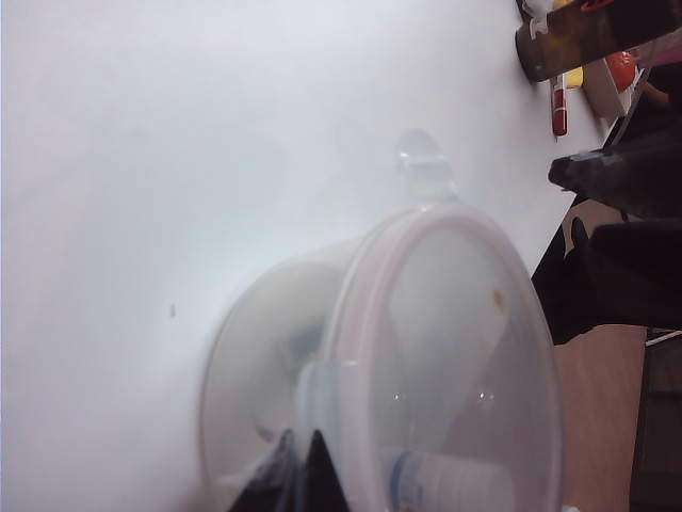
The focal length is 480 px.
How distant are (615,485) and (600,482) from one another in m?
0.317

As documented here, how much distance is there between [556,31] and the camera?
21.99 inches

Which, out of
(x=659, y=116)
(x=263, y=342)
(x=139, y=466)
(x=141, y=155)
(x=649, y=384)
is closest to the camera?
(x=139, y=466)

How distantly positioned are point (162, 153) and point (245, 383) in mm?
97

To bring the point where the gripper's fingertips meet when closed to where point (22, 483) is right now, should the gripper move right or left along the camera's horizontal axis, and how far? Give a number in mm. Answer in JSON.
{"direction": "left", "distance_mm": 84}

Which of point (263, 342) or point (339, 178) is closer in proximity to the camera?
point (263, 342)

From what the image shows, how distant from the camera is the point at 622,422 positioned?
11.011ft

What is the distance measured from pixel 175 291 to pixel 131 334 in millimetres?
22

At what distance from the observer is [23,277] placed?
0.146 metres

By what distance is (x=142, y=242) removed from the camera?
6.93 inches

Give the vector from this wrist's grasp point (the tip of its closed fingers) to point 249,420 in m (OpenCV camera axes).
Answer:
(-0.031, 0.028, 0.100)

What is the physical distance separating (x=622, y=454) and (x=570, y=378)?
3.442 feet

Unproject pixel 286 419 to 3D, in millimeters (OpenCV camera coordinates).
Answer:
(-28, 70, 208)

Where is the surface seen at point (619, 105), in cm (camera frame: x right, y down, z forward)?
(46.4, -26.2, 83.8)

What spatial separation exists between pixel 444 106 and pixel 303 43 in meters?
0.168

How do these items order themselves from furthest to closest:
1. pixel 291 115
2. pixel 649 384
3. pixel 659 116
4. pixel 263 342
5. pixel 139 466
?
pixel 649 384, pixel 659 116, pixel 291 115, pixel 263 342, pixel 139 466

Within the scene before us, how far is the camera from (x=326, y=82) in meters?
0.281

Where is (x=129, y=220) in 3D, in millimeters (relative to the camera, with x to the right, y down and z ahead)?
(-79, -13, 174)

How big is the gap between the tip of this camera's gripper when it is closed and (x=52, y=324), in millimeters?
100

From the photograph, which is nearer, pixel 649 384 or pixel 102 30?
pixel 102 30

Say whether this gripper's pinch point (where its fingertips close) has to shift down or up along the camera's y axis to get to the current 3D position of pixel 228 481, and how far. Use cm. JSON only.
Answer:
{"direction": "down", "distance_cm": 4.7}

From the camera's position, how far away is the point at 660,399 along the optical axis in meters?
3.633

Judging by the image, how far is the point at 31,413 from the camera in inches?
5.56

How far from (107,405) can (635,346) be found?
4692mm

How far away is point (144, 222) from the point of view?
0.585ft

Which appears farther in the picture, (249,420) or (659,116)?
(659,116)

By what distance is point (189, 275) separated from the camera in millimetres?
188
